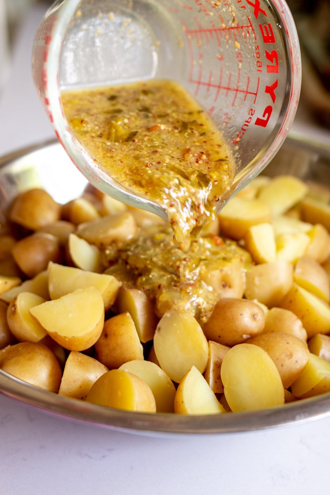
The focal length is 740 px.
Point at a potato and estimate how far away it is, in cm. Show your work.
Pixel: (72, 317)
Opposite edges: (39, 322), (103, 314)
Apparent span = √((103 − 39)² + (322 − 314)²) = 64 px
Physical span ≈ 3.8 cm
Depth = focal length × physical span / apparent span = 740 × 3.8 / 64 = 43.9 cm
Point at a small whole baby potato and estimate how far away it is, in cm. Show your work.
Pixel: (284, 354)
Opposite edges: (264, 333), (301, 371)
Apparent span = √((301 − 264)² + (371 − 333)²) = 53 px
Physical span ≈ 3.1 cm
Depth = focal length × physical span / apparent span = 740 × 3.1 / 53 = 43.3 cm
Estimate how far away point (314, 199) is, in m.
0.612
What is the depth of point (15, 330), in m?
0.447
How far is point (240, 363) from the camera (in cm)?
41.5
